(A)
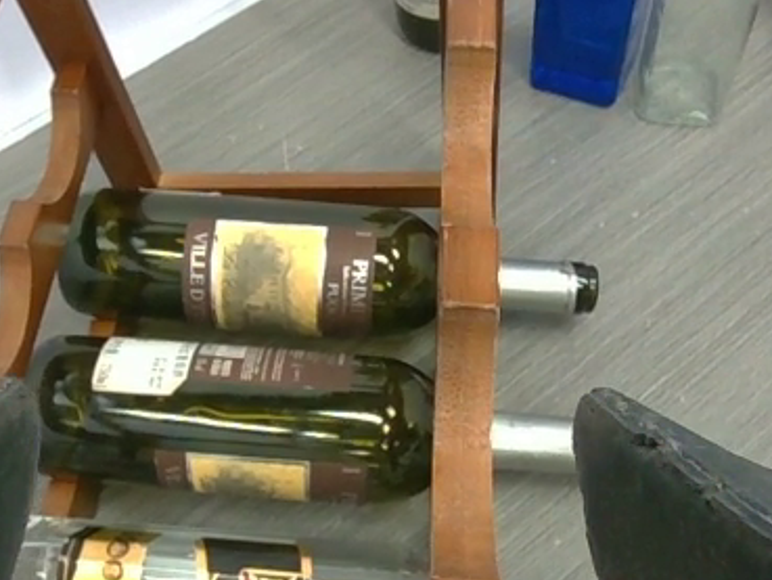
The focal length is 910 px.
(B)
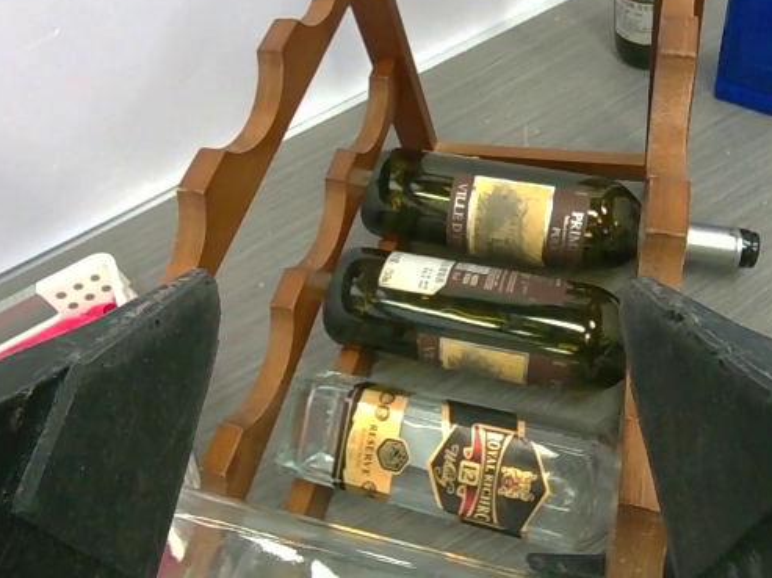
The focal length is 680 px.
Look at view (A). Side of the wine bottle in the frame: left.
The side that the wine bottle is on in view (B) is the right.
